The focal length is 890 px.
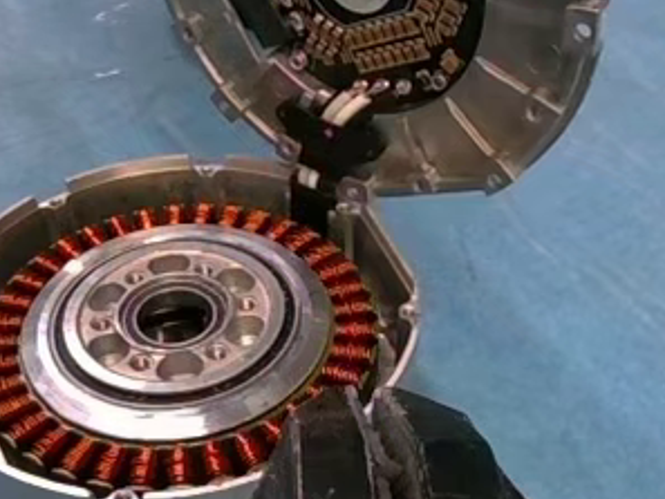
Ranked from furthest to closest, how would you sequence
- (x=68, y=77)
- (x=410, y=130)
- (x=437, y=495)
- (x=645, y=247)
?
(x=68, y=77) > (x=645, y=247) > (x=410, y=130) > (x=437, y=495)

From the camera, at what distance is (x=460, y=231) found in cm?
23.1

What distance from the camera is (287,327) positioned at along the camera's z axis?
0.162 m

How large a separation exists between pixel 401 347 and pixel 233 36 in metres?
0.072

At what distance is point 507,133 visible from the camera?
159 mm

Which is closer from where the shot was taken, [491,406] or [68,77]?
[491,406]

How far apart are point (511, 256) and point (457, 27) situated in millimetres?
81

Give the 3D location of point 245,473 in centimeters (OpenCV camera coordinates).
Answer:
(-1.4, 3.7, 14.2)

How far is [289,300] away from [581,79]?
0.063 m

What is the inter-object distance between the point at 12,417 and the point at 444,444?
0.320 ft

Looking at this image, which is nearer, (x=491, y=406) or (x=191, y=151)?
(x=491, y=406)

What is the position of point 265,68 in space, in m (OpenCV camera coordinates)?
(-0.014, -0.036, 0.182)

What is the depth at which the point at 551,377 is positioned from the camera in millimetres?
194

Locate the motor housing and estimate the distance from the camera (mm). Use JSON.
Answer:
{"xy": [162, 354], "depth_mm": 157}

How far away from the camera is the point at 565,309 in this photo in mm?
209

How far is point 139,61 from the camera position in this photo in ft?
0.993

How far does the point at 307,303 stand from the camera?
0.167 m

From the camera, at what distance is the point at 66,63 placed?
0.303 m
